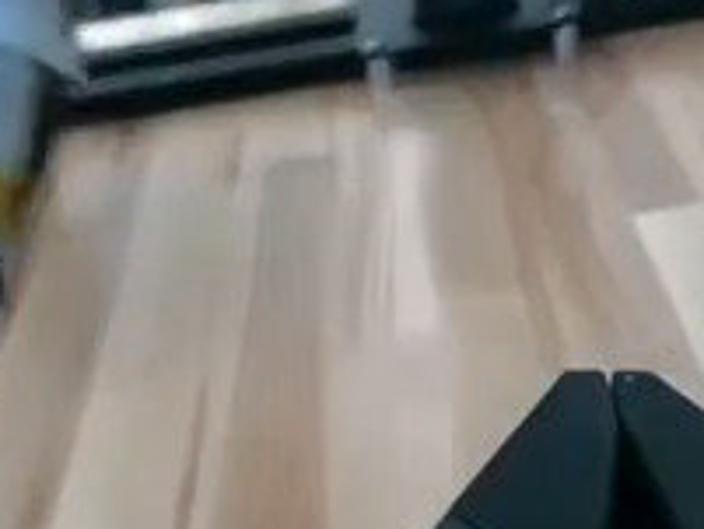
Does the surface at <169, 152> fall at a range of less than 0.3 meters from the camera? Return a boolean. False
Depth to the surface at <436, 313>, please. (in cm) Roughly 44.6 centimeters
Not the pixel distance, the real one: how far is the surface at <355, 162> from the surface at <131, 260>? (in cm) Roughly 11.9 centimeters
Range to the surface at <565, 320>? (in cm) Roughly 42.3 centimeters
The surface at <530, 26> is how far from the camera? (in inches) Roughly 25.0 inches
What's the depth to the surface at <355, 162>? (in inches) Roughly 22.5 inches
